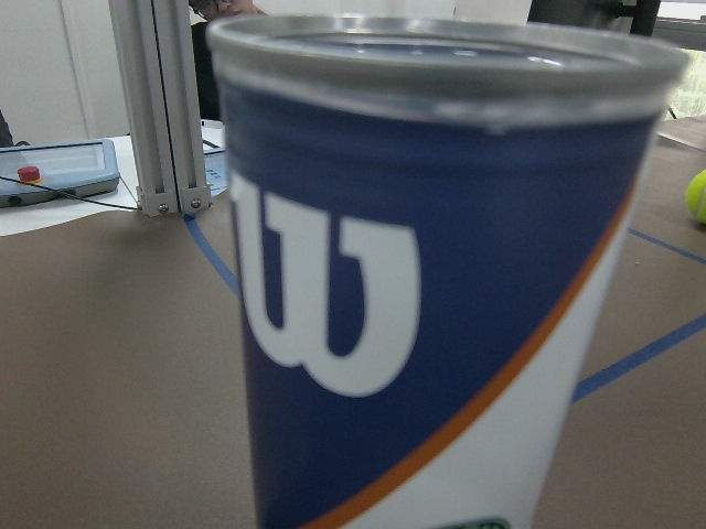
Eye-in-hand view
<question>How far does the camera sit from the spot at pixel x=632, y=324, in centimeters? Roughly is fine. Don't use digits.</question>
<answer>thirty-nine centimetres</answer>
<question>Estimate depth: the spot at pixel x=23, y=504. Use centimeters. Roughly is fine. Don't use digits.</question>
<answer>twenty-four centimetres</answer>
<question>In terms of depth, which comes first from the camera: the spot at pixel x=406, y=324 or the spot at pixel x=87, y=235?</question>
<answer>the spot at pixel x=406, y=324</answer>
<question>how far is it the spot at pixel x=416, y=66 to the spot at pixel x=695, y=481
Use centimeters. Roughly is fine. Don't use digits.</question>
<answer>thirty-one centimetres</answer>
